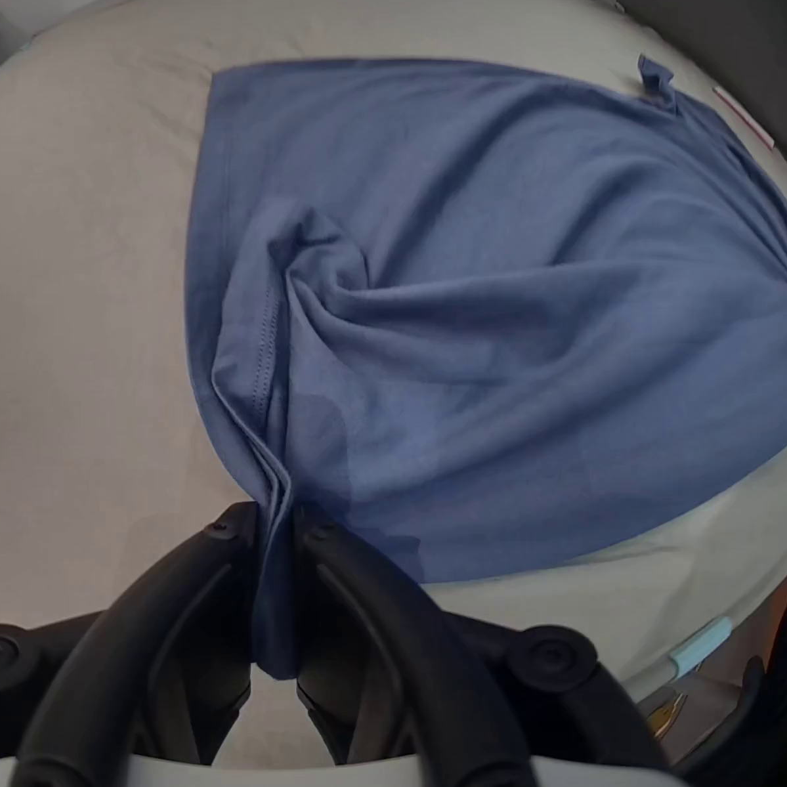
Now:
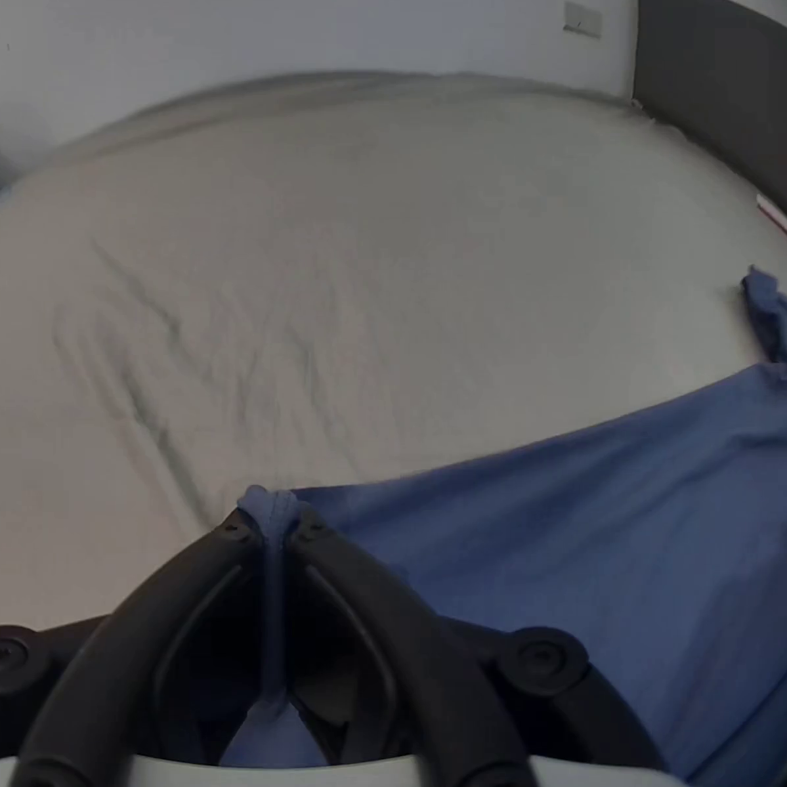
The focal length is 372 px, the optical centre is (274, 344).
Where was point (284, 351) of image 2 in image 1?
[285, 39]
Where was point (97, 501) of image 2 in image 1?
[165, 95]
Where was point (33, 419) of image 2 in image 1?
[109, 89]
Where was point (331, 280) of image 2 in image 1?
[315, 20]
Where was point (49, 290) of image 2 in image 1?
[106, 53]
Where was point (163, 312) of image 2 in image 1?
[203, 38]
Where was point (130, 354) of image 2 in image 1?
[182, 53]
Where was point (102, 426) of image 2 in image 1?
[166, 75]
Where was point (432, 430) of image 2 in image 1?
[373, 56]
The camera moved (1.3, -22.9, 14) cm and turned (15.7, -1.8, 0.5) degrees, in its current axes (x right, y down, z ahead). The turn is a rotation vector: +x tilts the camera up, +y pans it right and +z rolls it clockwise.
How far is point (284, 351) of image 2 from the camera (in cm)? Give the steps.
Match in image 1: (285, 39)
Lens distortion: too large to triangulate
Depth ≈ 23.8 cm
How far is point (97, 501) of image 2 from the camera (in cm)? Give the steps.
Match in image 1: (165, 95)
Lens distortion: too large to triangulate
Depth ≈ 18.8 cm
